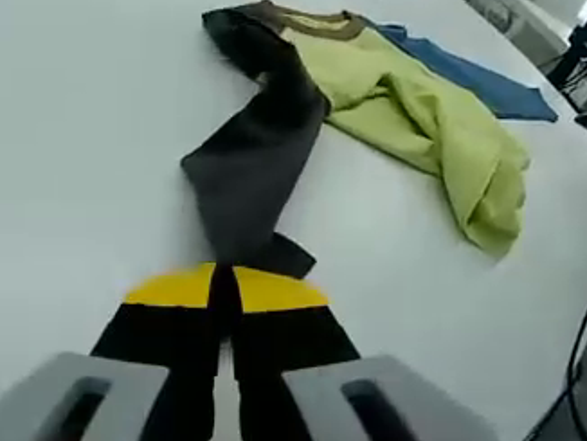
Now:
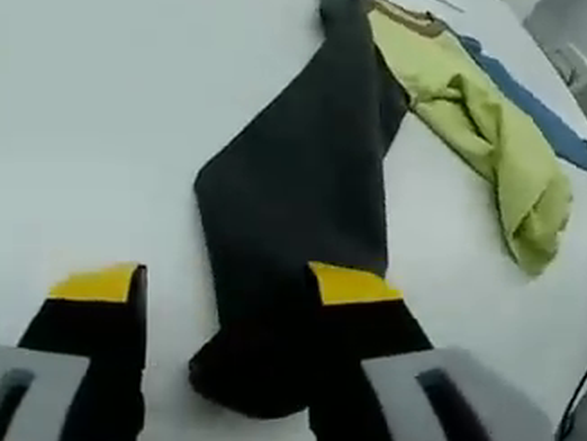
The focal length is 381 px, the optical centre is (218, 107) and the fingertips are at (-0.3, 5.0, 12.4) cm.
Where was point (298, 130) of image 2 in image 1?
[216, 176]
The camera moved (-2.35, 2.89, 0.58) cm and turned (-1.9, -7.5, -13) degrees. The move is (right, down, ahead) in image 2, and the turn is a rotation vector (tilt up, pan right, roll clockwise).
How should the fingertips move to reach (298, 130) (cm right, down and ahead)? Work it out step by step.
Match in image 1: (216, 176)
Lens distortion: small
With the camera's turn undone = (216, 176) rotated by (1.9, 7.5, 13) degrees = (251, 167)
Parallax in x = 251 − 298 = -47 px
Pixels from centre = 251 − 218 = 33 px
Depth = (focal length × move right − pixels from centre × move ahead) / parallax = (381 × (-2.35) − 33 × 0.58) / (-47) = (-895.35 − 19.14) / (-47) = -914.49 / (-47) = 19.5 cm
Right of the camera = (x − centre x) × depth / focal length = (298 − 218) × 19.5 / 381 = 4.1 cm
Down from the camera = (y − centre y) × depth / focal length = (130 − 107) × 19.5 / 381 = 1.2 cm
Offset = (right, down, depth) − fingertips = (4.1, 1.2, 19.5) − (-0.3, 5.0, 12.4) = (4.4, -3.8, 7.1) cm
Would the fingertips close on that exact spot? no
